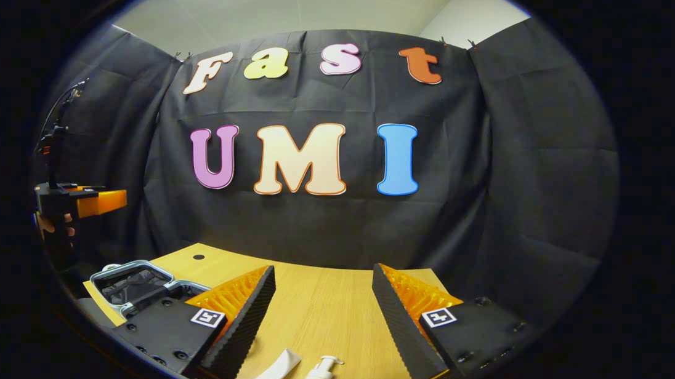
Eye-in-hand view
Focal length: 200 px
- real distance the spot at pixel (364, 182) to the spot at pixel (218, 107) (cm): 83.7
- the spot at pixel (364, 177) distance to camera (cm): 77.6
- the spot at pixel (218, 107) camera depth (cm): 79.4
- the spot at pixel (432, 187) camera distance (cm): 74.7
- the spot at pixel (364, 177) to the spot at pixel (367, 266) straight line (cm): 43.1
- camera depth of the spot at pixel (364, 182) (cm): 77.7
